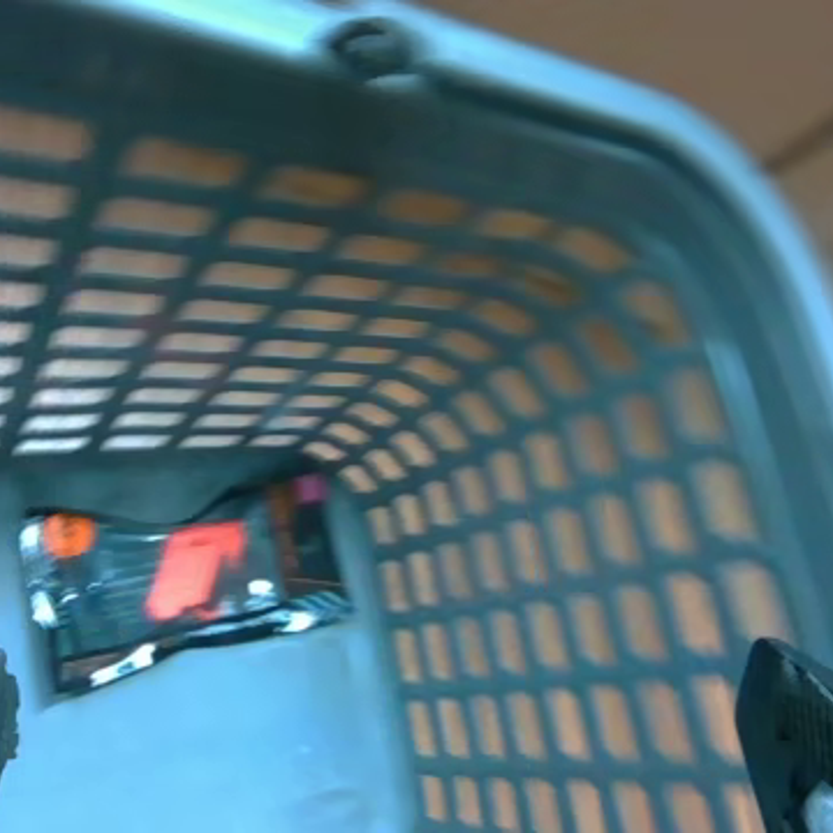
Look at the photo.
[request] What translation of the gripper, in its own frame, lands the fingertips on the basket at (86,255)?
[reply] 7.9 cm left, 2.2 cm up and 13.2 cm forward
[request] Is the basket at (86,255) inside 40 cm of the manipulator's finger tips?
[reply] Yes
